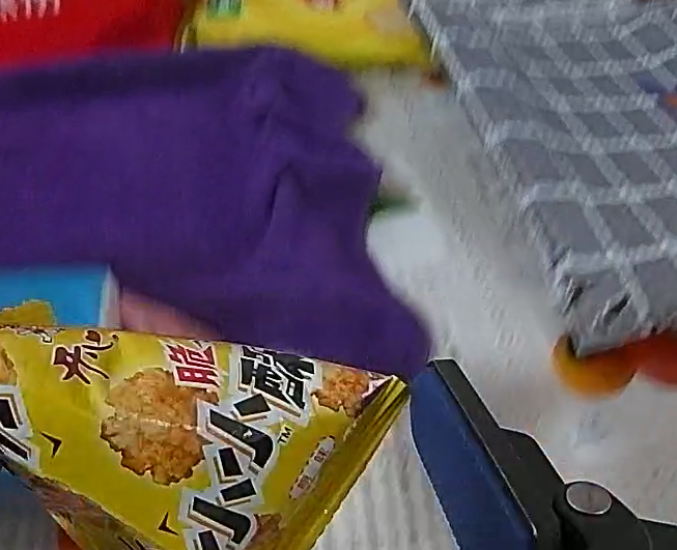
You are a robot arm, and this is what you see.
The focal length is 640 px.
Q: Is the camera more than 0.1 m away from pixel <221, 286>? (Y/N)
A: Y.
Q: Is the gap between the camera and pixel <29, 359> smaller than 0.04 m? (Y/N)
A: N.
Q: does pixel <592, 443> sit further than 0.5 m away from the lens
(Y/N)
A: N.
